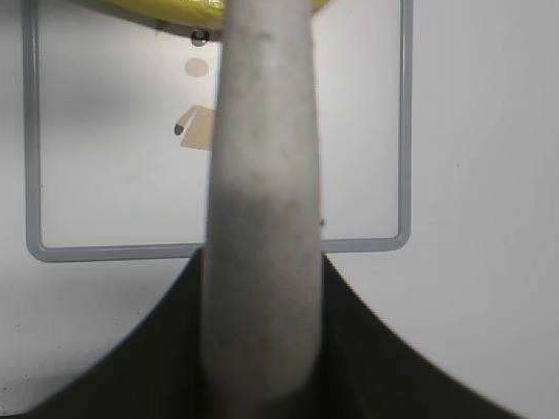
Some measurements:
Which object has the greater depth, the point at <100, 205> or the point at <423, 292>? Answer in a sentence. Comparing the point at <100, 205> with the point at <423, 292>, the object at greater depth is the point at <423, 292>.
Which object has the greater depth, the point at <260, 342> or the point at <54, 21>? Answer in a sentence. Comparing the point at <260, 342> with the point at <54, 21>, the object at greater depth is the point at <54, 21>.
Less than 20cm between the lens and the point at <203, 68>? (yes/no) No
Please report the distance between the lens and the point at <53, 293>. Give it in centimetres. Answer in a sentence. From where the picture was taken, the point at <53, 293> is about 29.0cm away.
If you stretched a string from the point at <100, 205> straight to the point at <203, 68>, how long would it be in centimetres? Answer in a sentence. The real-world distance between the point at <100, 205> and the point at <203, 68> is approximately 9.8cm.
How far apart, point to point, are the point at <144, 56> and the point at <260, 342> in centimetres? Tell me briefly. Straight-line distance, the point at <144, 56> to the point at <260, 342>: 23.8cm.
